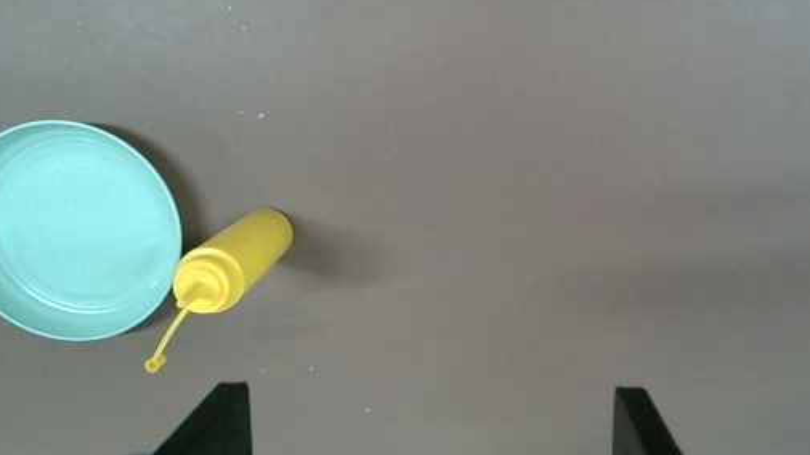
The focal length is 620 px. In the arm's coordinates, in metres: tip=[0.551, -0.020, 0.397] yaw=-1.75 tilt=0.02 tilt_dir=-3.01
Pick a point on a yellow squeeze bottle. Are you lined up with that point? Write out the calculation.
Yellow squeeze bottle: at (220, 269)
Where the gripper would land: (459, 182)
Offset right in the image ≈ -0.160 m
Offset up in the image ≈ -0.037 m
Image right, in the arm's axes = (cos(yaw), sin(yaw)) = (cos(-1.75), sin(-1.75)) = (-0.178, -0.984)
Image up, in the arm's axes = (-sin(yaw), cos(yaw)) = (0.984, -0.178)
Move = offset right * image right + offset up * image up = -0.160 * (-0.178, -0.984) + (-0.037) * (0.984, -0.178) = (-0.008, 0.164) m
Target = tip + move = (0.551, -0.020) + (-0.008, 0.164) = (0.543, 0.144) m
Distance to move = sqrt((-0.008)^2 + 0.164^2) = 0.164 m
Lined up (within 0.02 m)? 0.164 >= 0.02, so no
